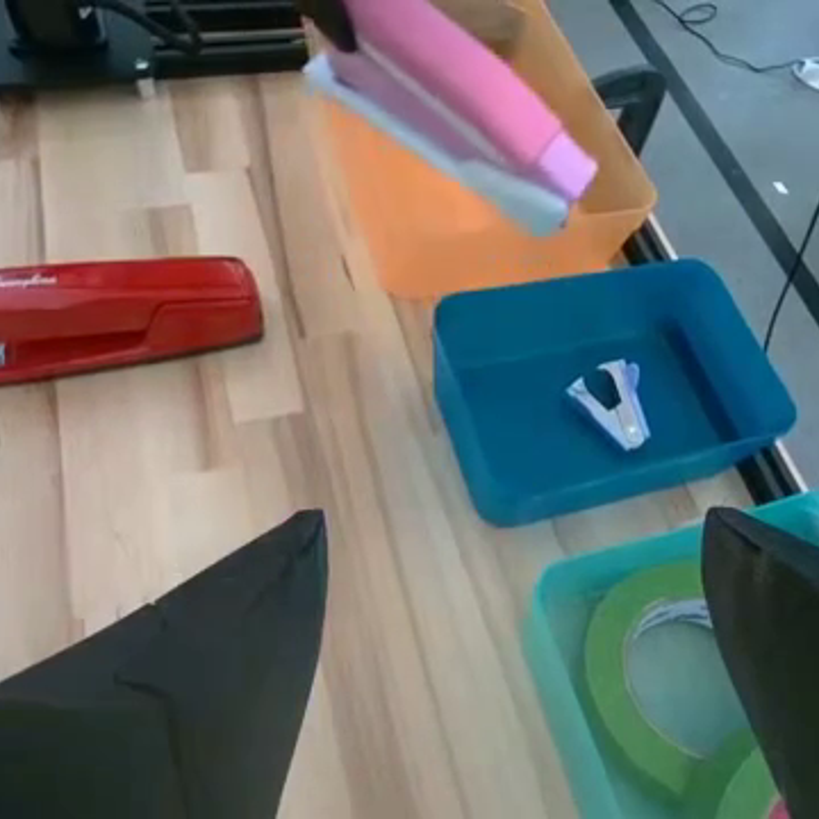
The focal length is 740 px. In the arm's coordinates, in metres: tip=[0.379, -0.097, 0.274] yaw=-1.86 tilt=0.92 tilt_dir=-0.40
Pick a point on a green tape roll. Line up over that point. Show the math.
Green tape roll: pixel (644, 649)
Spot straight below the gripper: (388, 766)
Offset right in the image ~ 0.134 m
Offset up in the image ~ 0.060 m
Image right, in the arm's axes = (cos(yaw), sin(yaw)) = (cos(-1.86), sin(-1.86)) = (-0.285, -0.958)
Image up, in the arm's axes = (-sin(yaw), cos(yaw)) = (0.958, -0.285)
Move = offset right * image right + offset up * image up = 0.134 * (-0.285, -0.958) + 0.060 * (0.958, -0.285) = (0.019, -0.145) m
New position = tip + move = (0.379, -0.097) + (0.019, -0.145) = (0.398, -0.242) m
Length of the move = sqrt(0.019**2 + (-0.145)**2) = 0.146 m
Lined up before the move (within 0.02 m)? 0.146 >= 0.02, so no
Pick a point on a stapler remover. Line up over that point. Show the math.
Stapler remover: pixel (606, 417)
Spot straight below the gripper: (388, 766)
Offset right in the image ~ 0.121 m
Offset up in the image ~ 0.196 m
Image right, in the arm's axes = (cos(yaw), sin(yaw)) = (cos(-1.86), sin(-1.86)) = (-0.285, -0.958)
Image up, in the arm's axes = (-sin(yaw), cos(yaw)) = (0.958, -0.285)
Move = offset right * image right + offset up * image up = 0.121 * (-0.285, -0.958) + 0.196 * (0.958, -0.285) = (0.153, -0.172) m
New position = tip + move = (0.379, -0.097) + (0.153, -0.172) = (0.532, -0.269) m
Length of the move = sqrt(0.153**2 + (-0.172)**2) = 0.230 m
Lined up before the move (within 0.02 m)? 0.230 >= 0.02, so no
